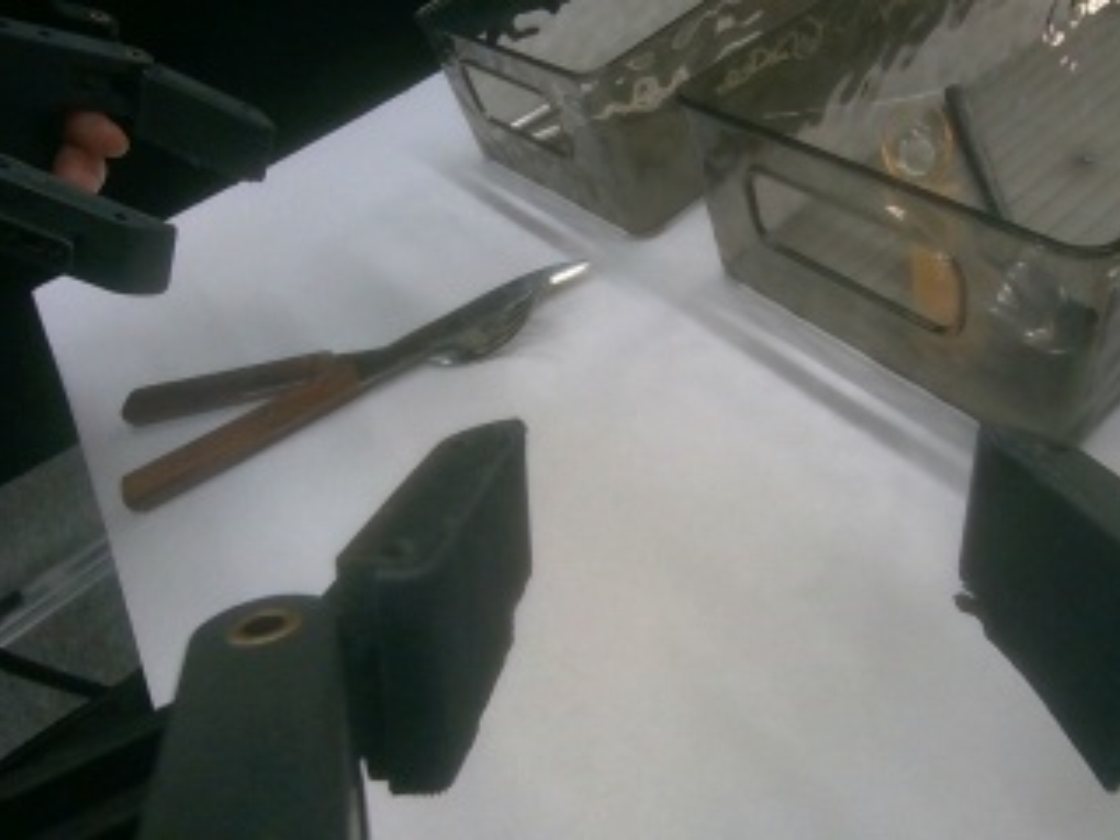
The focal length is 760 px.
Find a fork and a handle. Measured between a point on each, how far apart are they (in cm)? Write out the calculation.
Fork: at (306, 383), depth ≈ 31.5 cm
Handle: at (211, 453), depth ≈ 29.4 cm
Gap across the image ≈ 3.9 cm
Depth gap = 31.5 - 29.4 = 2.1 cm
Straight-line distance = √(gap across the image² + depth gap²) = √(3.9² + 2.1²) = 4.4 cm
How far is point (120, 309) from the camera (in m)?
0.399
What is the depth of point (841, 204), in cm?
21.5
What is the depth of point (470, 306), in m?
0.320
